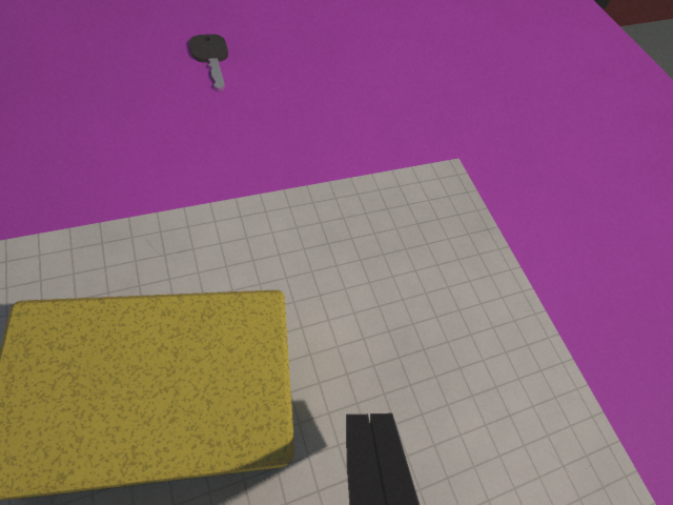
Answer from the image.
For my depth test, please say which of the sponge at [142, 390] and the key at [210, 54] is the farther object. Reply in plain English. That would be the key.
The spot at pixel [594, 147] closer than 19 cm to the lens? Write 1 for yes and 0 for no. 0
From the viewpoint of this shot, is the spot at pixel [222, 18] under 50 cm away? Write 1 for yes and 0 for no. 1
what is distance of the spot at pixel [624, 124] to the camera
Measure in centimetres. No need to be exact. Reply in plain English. 32 cm or so.
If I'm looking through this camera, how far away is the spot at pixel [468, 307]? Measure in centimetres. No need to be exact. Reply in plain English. Looks like 23 cm.
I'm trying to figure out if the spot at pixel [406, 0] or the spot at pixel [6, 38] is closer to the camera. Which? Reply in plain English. The spot at pixel [6, 38], it seems.
